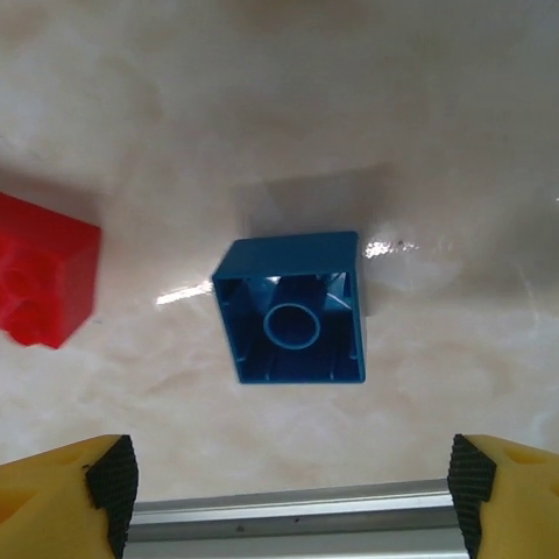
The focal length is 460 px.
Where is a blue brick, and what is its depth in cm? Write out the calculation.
Location: (287, 290)
Endpoints: (284, 237), (291, 382)
Apparent size = √((291 - 284)² + (382 - 237)²) = 145 px
Physical size ≈ 3.6 cm
Distance = focal length · physical size / apparent size = 460 · 3.6 / 145 = 11.4 cm
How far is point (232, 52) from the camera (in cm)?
9.9
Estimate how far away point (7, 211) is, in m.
0.119
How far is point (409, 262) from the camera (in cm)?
11.7
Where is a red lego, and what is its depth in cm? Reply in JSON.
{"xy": [9, 264], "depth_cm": 11.2}
